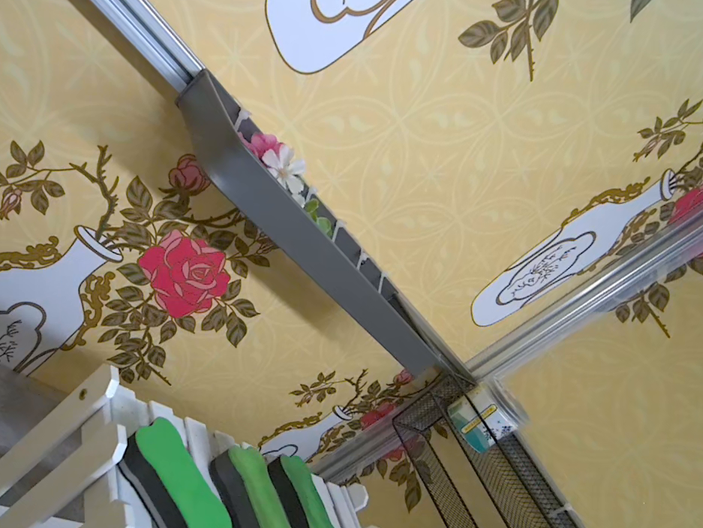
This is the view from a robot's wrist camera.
### Camera distance of the point at (107, 169)?
approximately 18.8in

### What distance is there between the point at (107, 169) and the point at (344, 480)?
approximately 29.5in

### I'd like to know which is nearer the camera: the point at (186, 462) or the point at (494, 111).
the point at (186, 462)

### Which has the lower depth value, the point at (269, 253) or the point at (46, 439)?
the point at (46, 439)

### Of the two, the point at (344, 480) and the point at (482, 125), which one is farther back?
the point at (344, 480)

### Give me the direct distance from the point at (494, 111) to the point at (186, 462).
approximately 21.0in

